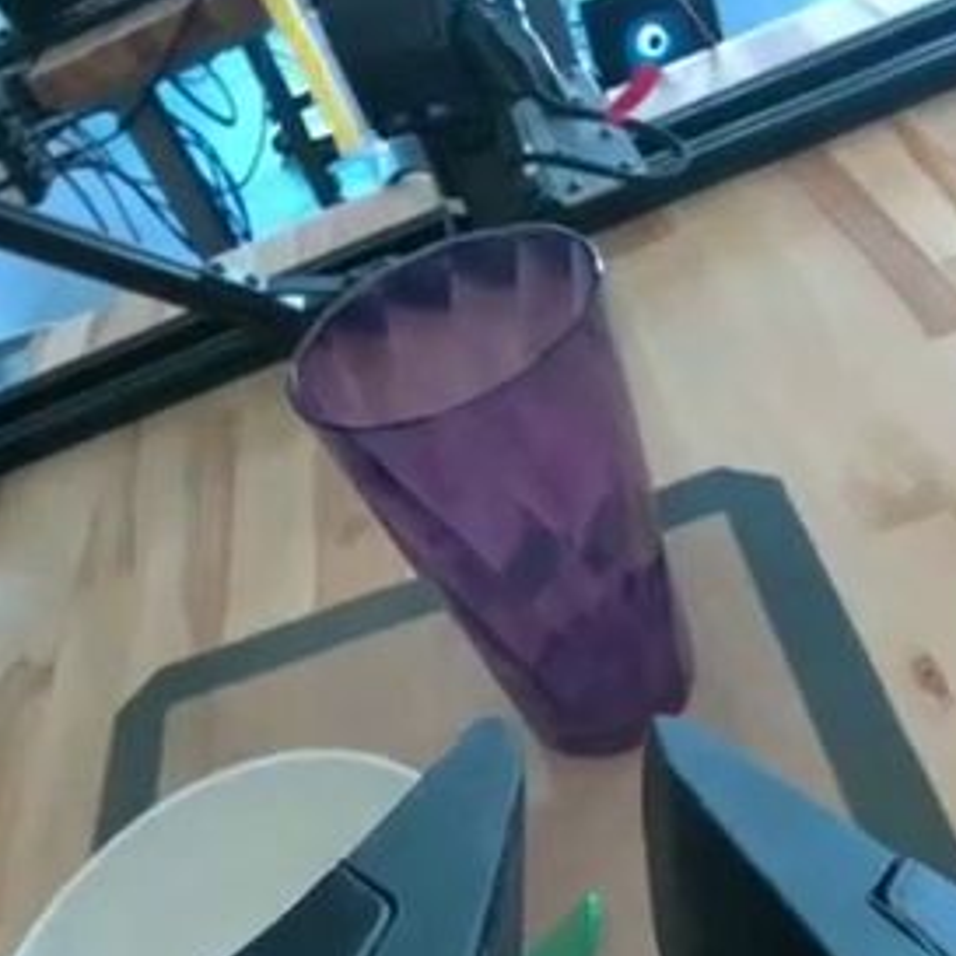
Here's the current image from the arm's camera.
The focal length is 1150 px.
<question>If you cut the photo in half but wanted to keep the part of the bowl at (239,891), which half would you keep, left or right?</question>
<answer>left</answer>
<question>Which side border of the image, left or right, has more space between it and the bowl at (239,891)?</question>
<answer>right</answer>
